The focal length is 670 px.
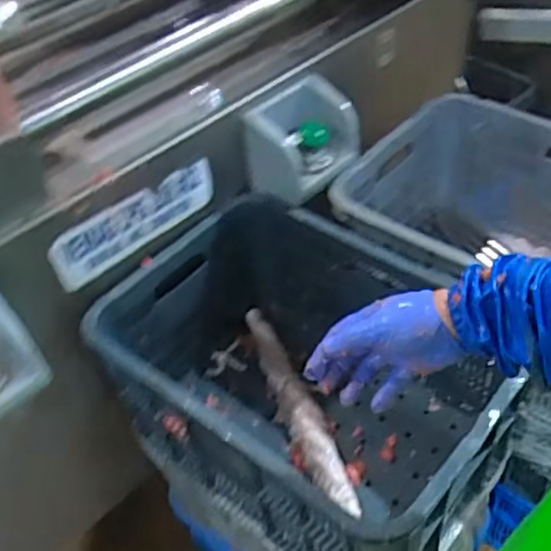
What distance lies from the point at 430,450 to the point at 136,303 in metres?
0.477

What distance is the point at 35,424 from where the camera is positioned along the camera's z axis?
0.979 metres

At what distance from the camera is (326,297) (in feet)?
3.540

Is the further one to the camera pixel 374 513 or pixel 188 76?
pixel 188 76

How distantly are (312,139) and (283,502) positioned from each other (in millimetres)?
530

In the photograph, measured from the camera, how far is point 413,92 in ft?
4.215

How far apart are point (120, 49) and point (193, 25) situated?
0.292m

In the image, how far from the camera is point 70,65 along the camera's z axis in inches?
47.65

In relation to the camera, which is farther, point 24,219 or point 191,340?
point 191,340

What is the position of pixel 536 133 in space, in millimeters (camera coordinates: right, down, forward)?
(422, -229, 1069)

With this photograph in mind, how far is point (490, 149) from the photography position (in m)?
1.238

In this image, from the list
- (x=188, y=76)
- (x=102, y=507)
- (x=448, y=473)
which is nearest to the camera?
(x=448, y=473)

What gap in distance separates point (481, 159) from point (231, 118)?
52.4 centimetres

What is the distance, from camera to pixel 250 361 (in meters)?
1.136

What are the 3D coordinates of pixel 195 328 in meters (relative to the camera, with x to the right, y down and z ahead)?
(-0.127, 0.087, 1.091)

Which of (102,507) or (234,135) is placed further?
(102,507)

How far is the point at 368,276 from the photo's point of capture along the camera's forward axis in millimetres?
994

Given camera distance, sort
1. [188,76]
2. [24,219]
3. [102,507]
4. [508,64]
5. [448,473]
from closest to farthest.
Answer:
[448,473] → [24,219] → [188,76] → [102,507] → [508,64]

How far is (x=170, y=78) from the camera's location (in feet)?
3.405

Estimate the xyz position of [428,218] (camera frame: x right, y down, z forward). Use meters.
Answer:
(0.297, -0.110, 1.284)

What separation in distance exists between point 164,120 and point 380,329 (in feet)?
2.100

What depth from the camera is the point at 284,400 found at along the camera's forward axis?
1054 mm

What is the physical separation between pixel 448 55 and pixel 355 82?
0.852 feet
